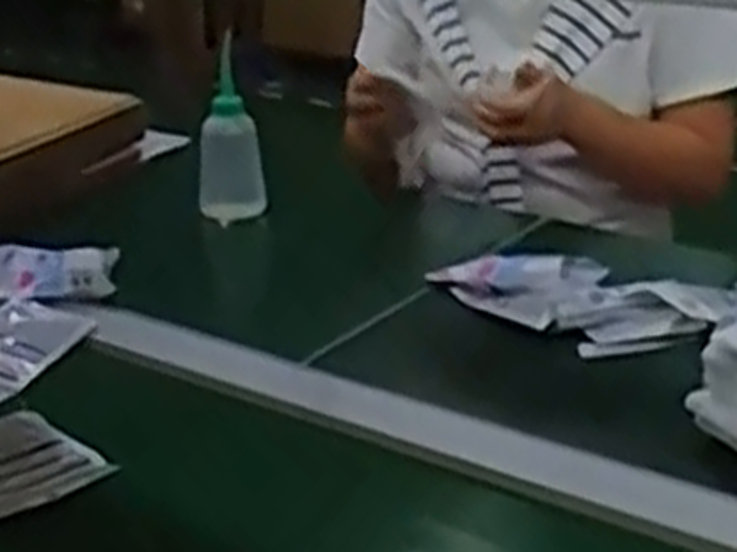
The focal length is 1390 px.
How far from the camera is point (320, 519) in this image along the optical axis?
3.306 feet

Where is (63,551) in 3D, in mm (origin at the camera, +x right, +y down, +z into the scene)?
(-197, 178, 889)

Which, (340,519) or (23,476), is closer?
(23,476)

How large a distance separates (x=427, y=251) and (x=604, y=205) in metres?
0.231

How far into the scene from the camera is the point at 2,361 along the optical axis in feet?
3.577

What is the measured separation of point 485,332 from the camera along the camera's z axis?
3.830 ft

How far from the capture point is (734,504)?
91.7 cm

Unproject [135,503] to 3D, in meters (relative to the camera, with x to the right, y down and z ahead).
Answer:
(-0.153, 0.150, 0.907)

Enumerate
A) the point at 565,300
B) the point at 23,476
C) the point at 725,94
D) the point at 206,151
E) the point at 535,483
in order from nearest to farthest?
1. the point at 23,476
2. the point at 535,483
3. the point at 565,300
4. the point at 206,151
5. the point at 725,94

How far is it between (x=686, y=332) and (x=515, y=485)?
188 millimetres

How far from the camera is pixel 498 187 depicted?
149.7cm

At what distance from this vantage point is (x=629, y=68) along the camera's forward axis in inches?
57.54

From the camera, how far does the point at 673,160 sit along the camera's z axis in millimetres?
1517

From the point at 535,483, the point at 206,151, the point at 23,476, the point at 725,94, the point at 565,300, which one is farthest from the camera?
the point at 725,94

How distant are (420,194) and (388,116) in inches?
3.72

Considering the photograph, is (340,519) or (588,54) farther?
(588,54)

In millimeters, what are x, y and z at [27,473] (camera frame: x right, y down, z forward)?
(-226, 131, 913)

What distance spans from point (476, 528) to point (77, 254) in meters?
0.429

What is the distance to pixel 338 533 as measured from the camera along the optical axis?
3.361ft

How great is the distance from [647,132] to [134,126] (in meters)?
0.547

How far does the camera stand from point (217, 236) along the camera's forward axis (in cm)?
134.5

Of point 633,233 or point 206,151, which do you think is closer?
point 206,151

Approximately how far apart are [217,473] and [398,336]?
0.905 feet
